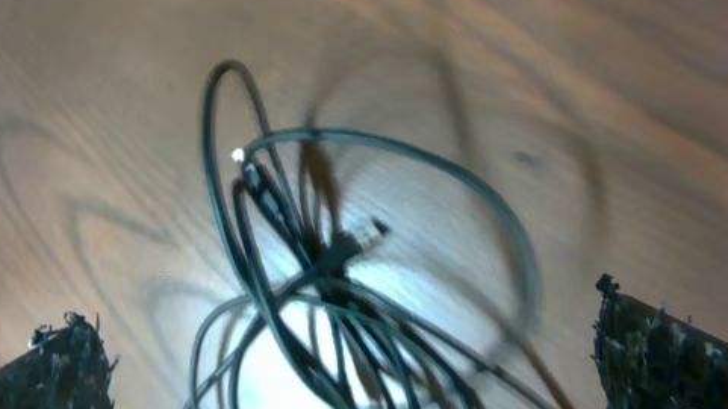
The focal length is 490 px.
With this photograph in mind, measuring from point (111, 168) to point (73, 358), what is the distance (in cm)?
28.1

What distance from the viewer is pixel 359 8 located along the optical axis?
261mm

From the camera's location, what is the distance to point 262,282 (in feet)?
0.93

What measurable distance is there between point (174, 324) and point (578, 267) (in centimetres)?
24.0

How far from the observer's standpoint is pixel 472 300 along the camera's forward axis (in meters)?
0.25

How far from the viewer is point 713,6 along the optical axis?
206 mm

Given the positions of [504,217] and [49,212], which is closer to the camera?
[504,217]

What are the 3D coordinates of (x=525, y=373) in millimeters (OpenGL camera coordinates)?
(76, -79, -239)

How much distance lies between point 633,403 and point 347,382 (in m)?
0.21

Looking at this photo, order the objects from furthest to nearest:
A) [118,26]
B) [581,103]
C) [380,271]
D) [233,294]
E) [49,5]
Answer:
[49,5], [118,26], [233,294], [380,271], [581,103]

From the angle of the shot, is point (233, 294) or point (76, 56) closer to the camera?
point (233, 294)

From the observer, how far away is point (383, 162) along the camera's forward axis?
0.852 ft

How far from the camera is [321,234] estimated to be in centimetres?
27.5

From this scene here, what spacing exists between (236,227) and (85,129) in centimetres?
14.8

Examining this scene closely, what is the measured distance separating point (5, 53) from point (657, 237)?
461 millimetres

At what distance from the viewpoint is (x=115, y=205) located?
0.33 m

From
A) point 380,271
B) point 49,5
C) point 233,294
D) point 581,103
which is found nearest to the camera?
point 581,103

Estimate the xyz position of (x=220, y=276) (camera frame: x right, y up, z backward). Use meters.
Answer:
(-0.088, -0.044, -0.300)

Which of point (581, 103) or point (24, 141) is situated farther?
point (24, 141)

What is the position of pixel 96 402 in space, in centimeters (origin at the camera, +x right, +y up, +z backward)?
(-5.1, -3.8, -9.2)

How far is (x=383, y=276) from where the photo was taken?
0.860 ft

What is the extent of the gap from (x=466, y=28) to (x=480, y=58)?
1.7 centimetres

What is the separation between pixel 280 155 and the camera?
28.2 cm
